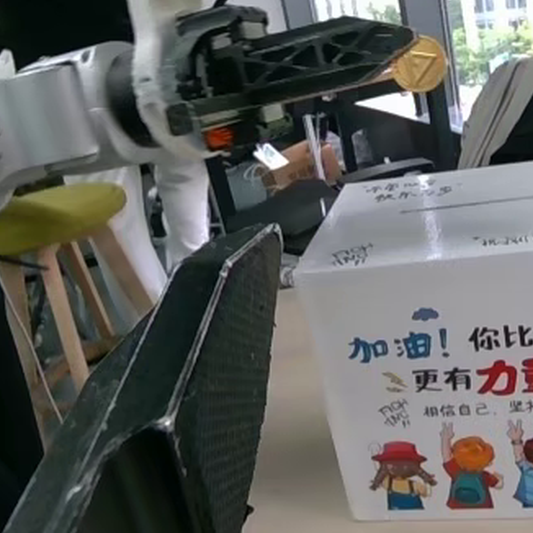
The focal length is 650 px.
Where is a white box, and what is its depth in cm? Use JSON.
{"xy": [447, 291], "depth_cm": 28.4}
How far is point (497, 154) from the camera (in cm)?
102.7
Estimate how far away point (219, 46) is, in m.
0.283
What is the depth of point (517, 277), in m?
0.274
